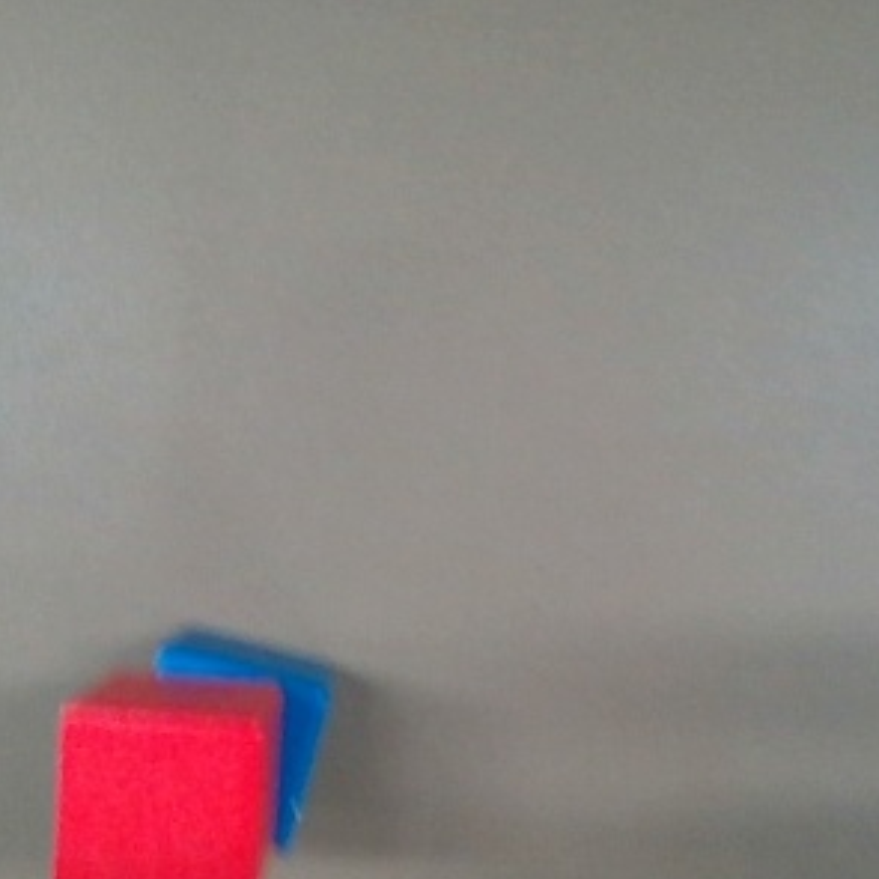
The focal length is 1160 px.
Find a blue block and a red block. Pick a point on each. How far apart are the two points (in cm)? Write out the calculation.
Blue block: at (189, 657), depth ≈ 33.7 cm
Red block: at (168, 761), depth ≈ 27.9 cm
Offset in the image plane ≈ 2.0 cm
Depth offset = 33.7 - 27.9 = 5.8 cm
Distance = √(offset in the image plane² + depth offset²) = √(2.0² + 5.8²) = 6.1 cm
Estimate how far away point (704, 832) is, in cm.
37.0
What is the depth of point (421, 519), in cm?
36.5
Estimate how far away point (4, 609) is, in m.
0.37
